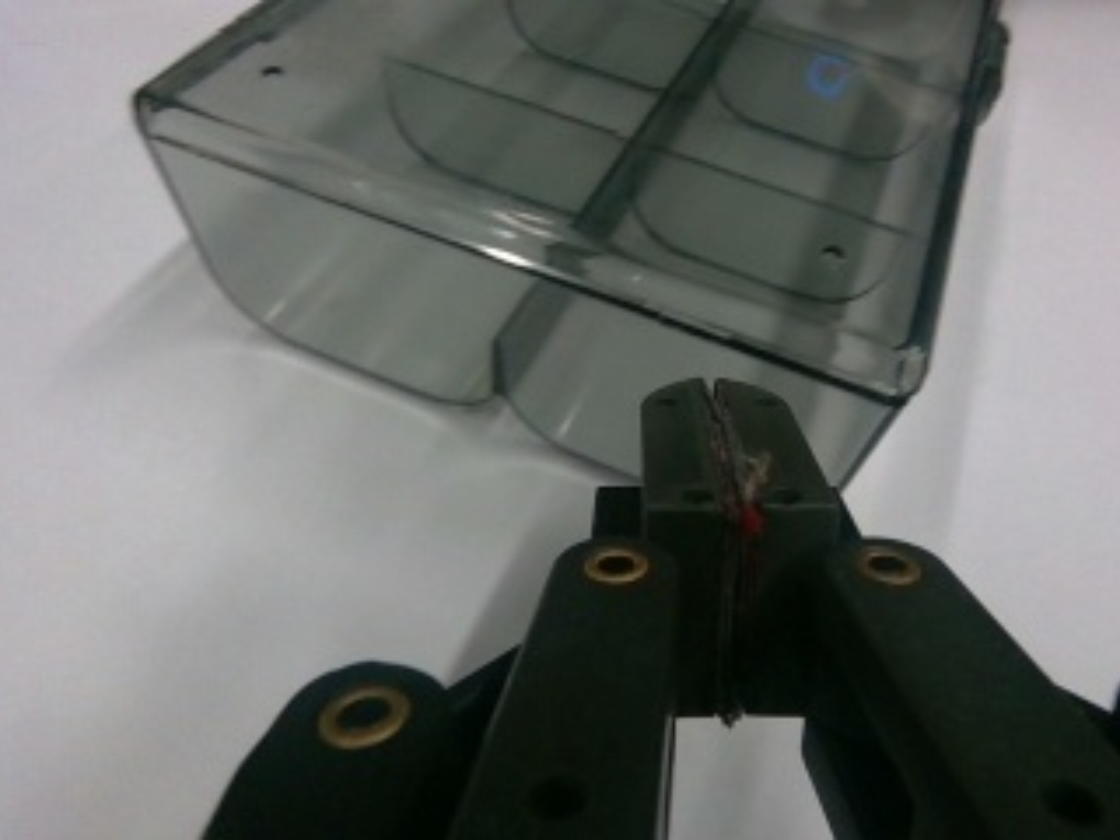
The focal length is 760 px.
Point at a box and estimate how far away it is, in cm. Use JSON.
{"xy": [551, 201], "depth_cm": 17.9}
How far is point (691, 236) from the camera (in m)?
0.174
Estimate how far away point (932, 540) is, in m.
0.141
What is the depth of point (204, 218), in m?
0.124
